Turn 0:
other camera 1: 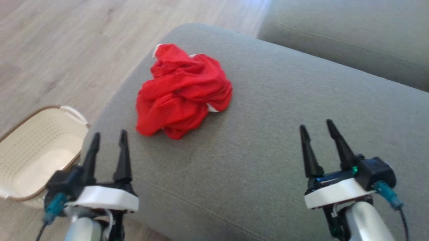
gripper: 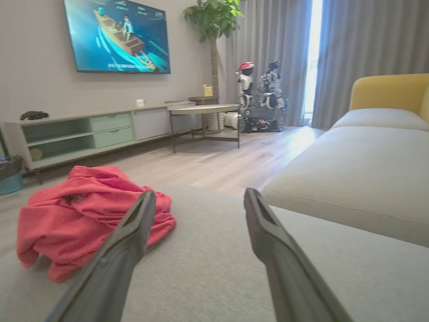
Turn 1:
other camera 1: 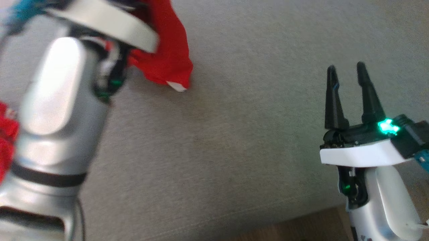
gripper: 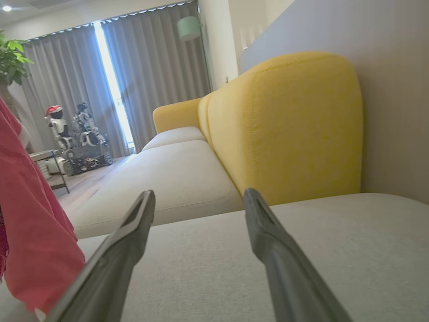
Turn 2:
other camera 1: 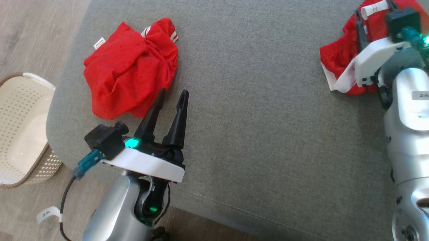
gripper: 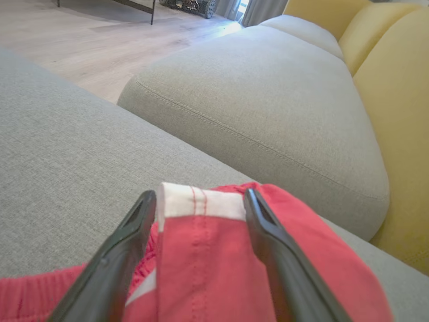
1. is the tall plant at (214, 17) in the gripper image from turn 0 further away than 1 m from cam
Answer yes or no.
yes
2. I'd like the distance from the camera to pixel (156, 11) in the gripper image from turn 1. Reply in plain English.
Looking through the camera, pixel (156, 11) in the gripper image from turn 1 is about 3.42 m away.
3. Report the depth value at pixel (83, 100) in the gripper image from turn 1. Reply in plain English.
The distance from the camera to pixel (83, 100) in the gripper image from turn 1 is 3.49 m.
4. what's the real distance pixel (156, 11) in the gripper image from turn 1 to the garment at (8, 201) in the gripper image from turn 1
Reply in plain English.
A string stretched from pixel (156, 11) in the gripper image from turn 1 to the garment at (8, 201) in the gripper image from turn 1 would measure 4.00 m.
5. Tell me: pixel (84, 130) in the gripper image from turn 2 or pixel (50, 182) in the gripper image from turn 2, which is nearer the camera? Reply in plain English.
Looking at pixel (84, 130) in the gripper image from turn 2 and pixel (50, 182) in the gripper image from turn 2, what sits nearer the lens is pixel (50, 182) in the gripper image from turn 2.
